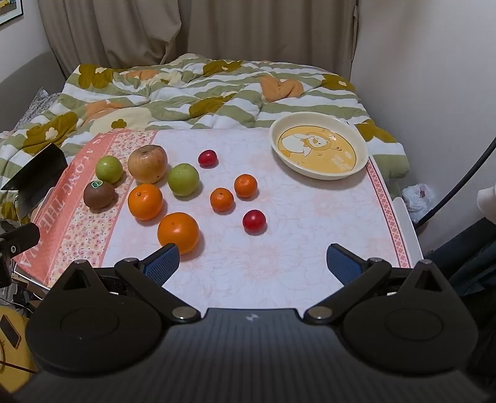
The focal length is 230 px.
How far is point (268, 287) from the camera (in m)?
0.281
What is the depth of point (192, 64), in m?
1.172
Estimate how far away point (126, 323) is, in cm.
4.7
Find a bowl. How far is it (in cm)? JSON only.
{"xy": [319, 146], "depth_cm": 45.7}
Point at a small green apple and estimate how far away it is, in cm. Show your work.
Position in the image: (183, 177)
Opposite edges: (171, 189), (196, 169)
Apparent span = √((196 - 171)² + (189 - 169)²) = 32 px
Physical span ≈ 5.2 cm
Depth = focal length × physical span / apparent span = 230 × 5.2 / 32 = 37.4 cm
